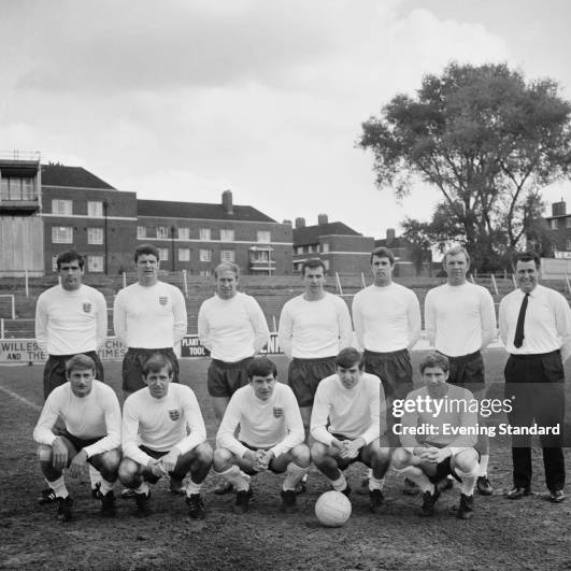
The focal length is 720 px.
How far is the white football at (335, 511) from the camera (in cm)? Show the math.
Edges: (314, 508), (352, 508)
Physical size: about 29.3 cm
Size in pixels = 352 - 314 = 38 px
Depth = focal length * physical size / size in pixels = 720 * 29.3 / 38 = 555.2 cm
